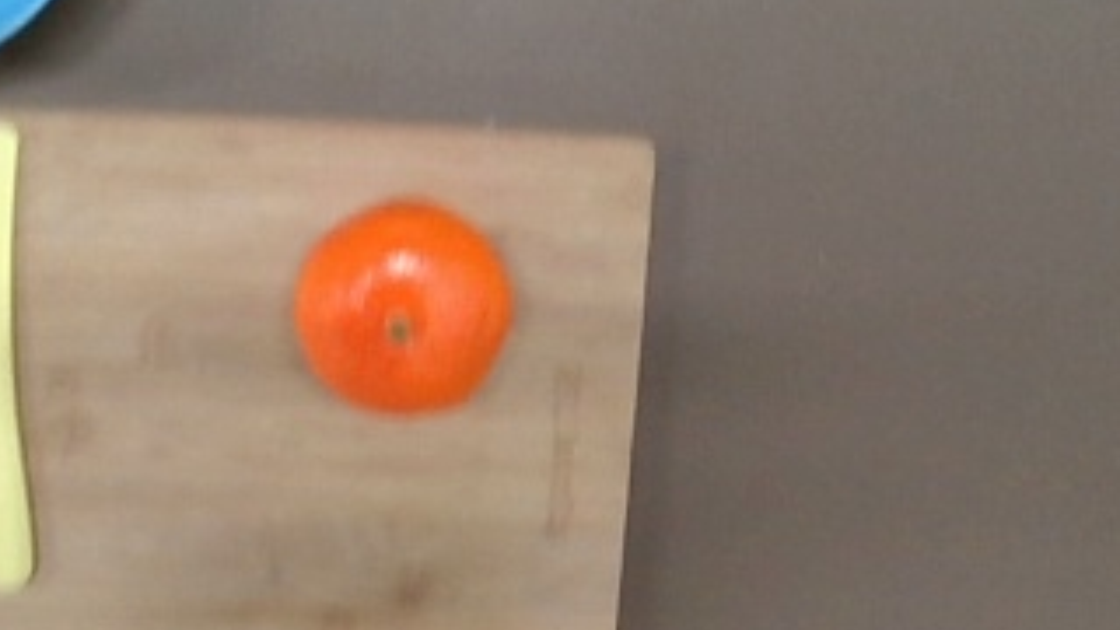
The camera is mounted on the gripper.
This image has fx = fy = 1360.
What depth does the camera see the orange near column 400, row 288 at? 444 millimetres
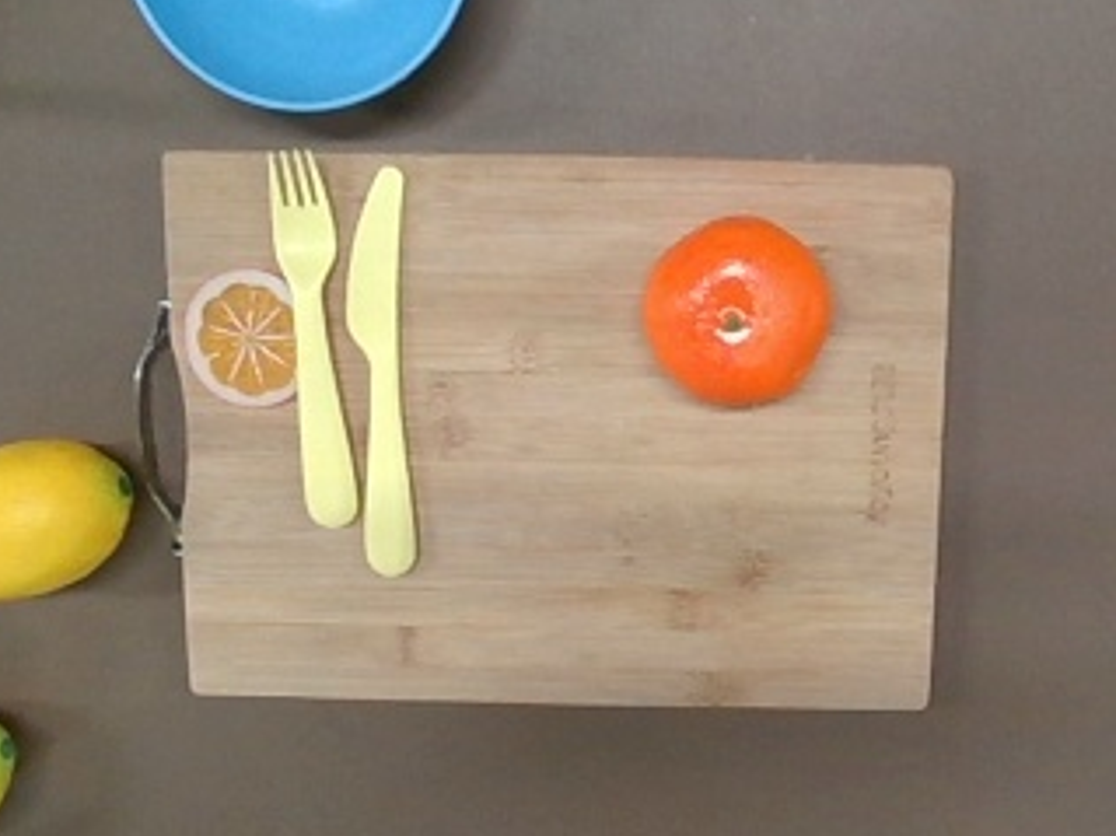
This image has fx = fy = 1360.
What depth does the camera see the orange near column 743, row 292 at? 517 millimetres
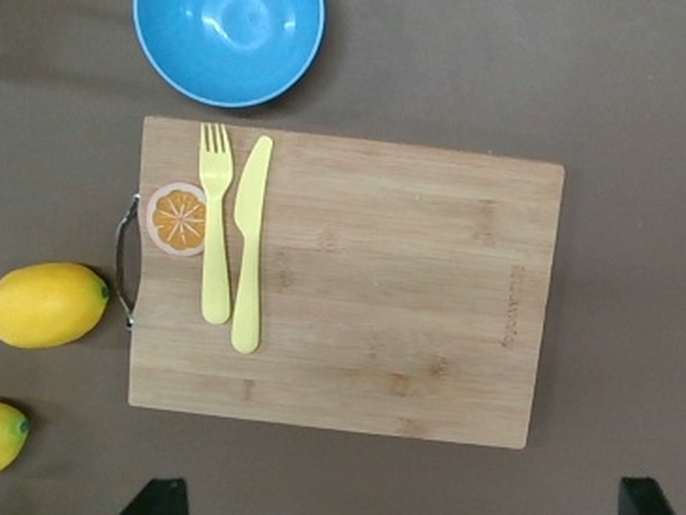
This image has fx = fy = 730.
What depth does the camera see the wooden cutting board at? 576 millimetres
